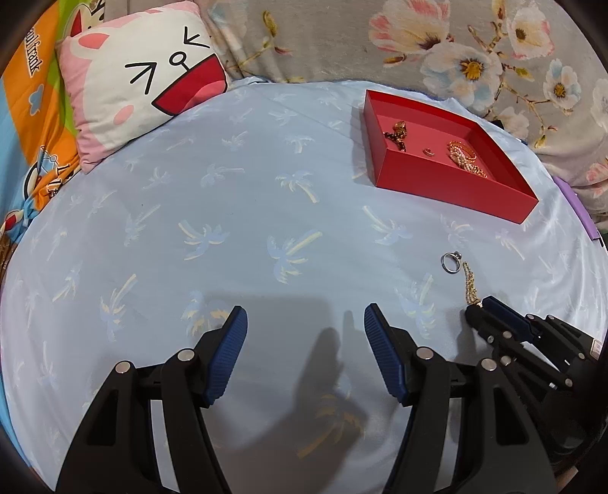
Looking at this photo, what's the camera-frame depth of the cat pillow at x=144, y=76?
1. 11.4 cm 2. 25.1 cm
2
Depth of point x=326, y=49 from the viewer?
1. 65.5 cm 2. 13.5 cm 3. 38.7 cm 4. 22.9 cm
3
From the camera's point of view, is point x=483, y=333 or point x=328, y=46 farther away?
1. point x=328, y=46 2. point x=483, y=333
1
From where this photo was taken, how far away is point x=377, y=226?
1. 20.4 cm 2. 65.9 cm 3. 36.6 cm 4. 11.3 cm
1
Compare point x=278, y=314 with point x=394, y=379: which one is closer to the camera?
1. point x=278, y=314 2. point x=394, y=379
2
